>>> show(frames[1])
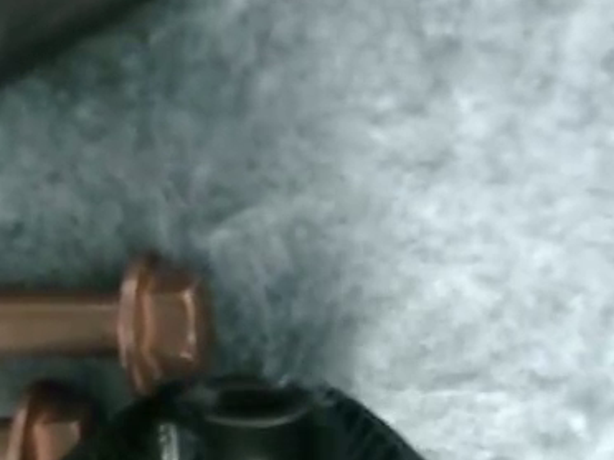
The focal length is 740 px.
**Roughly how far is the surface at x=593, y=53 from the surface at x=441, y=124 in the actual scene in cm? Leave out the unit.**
2.2

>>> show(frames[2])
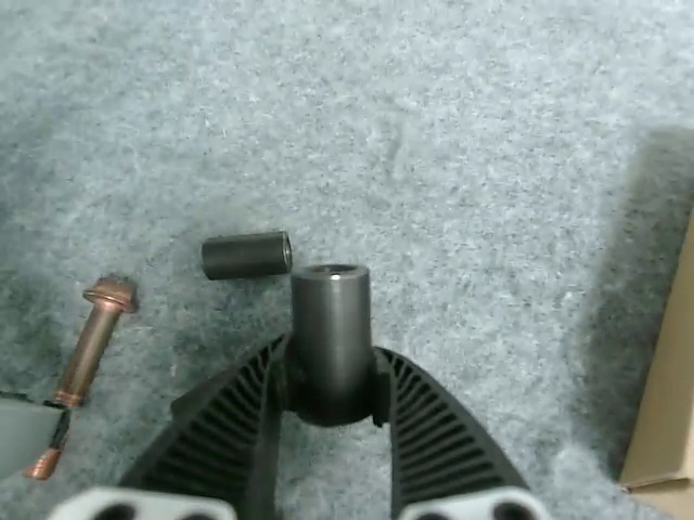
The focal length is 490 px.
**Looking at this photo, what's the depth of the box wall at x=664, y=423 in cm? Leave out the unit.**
14.7

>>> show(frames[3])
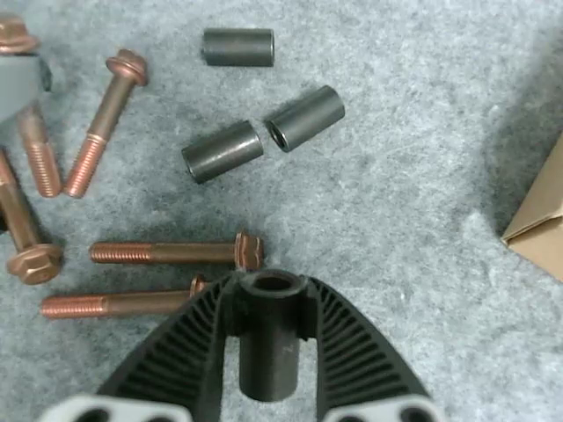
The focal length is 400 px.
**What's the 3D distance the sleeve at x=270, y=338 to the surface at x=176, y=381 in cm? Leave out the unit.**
3.6

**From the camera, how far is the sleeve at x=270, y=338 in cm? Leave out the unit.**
11.3

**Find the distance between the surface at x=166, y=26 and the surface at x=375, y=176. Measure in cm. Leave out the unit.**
13.4

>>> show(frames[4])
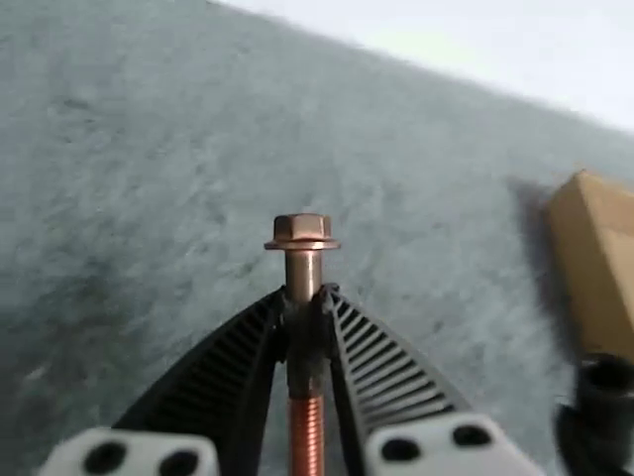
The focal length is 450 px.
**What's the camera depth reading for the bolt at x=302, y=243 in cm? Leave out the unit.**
11.5

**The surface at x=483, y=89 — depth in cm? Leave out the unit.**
45.9

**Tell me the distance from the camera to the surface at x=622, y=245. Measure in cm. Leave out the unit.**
36.3

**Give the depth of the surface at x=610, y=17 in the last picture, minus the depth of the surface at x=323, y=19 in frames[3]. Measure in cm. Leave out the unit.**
19.2

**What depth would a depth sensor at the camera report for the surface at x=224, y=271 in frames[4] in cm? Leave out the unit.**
23.4

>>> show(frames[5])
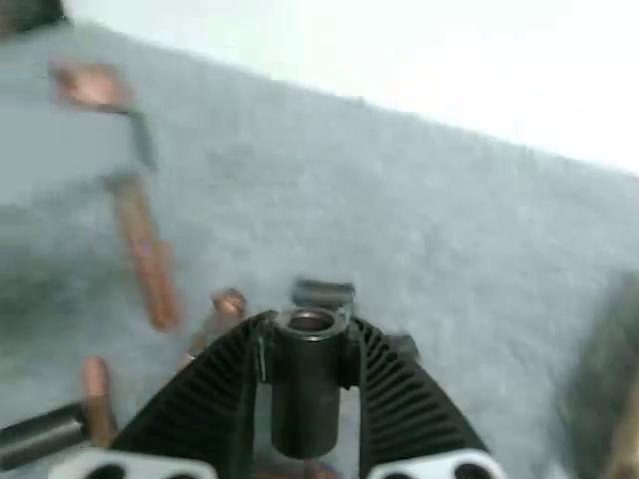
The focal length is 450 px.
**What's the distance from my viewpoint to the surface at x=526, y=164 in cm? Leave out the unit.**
38.7

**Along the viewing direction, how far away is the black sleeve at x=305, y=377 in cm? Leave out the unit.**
11.3

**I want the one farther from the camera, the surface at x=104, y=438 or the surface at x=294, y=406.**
surface at x=104, y=438

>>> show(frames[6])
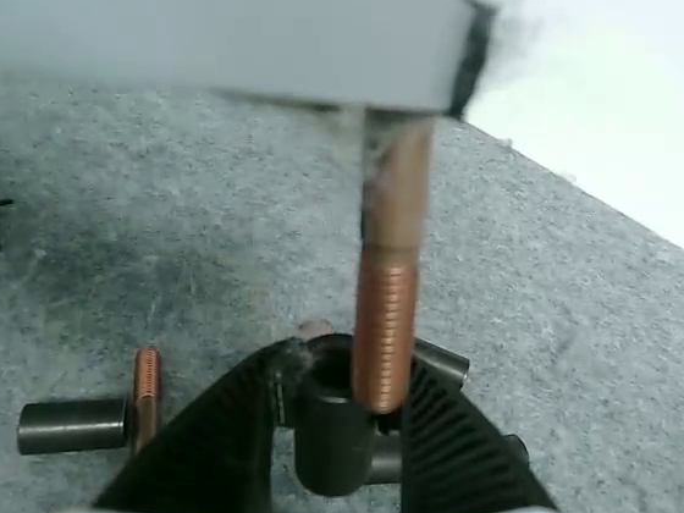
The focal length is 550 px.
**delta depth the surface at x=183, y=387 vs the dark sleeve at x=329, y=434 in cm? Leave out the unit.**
12.0

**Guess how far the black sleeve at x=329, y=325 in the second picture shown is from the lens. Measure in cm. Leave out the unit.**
10.3

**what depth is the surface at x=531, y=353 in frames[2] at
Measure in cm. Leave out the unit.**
18.3

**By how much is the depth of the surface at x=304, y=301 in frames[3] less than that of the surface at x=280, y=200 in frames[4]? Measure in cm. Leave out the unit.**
16.4

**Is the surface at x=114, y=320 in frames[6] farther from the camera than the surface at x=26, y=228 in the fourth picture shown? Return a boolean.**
true

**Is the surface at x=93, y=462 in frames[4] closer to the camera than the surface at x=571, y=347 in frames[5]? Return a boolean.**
true

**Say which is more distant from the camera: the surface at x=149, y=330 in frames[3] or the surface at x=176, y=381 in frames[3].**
surface at x=149, y=330 in frames[3]

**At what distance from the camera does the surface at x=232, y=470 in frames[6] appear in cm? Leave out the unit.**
8.6

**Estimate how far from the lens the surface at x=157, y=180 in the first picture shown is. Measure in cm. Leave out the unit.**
10.8

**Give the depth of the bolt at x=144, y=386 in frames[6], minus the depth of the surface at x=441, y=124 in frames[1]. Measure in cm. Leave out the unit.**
11.5

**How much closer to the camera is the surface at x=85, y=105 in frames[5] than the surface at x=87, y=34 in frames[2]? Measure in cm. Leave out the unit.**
18.3

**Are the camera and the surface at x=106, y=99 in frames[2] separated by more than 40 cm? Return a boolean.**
false

